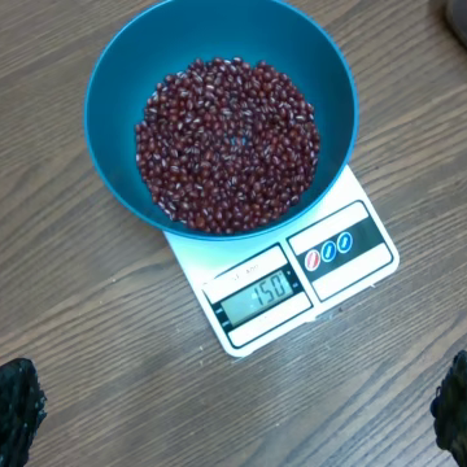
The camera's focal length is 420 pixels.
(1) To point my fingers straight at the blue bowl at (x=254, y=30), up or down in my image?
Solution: up
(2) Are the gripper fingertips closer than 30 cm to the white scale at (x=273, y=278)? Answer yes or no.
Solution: yes
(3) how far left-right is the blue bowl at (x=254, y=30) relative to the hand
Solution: 0.6 cm to the right
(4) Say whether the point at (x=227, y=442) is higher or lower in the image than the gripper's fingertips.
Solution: lower
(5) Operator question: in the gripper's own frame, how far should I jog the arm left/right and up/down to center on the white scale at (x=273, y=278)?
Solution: 2.0 cm to the right, then 9.9 cm down
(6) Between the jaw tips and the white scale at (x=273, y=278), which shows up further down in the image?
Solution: the jaw tips
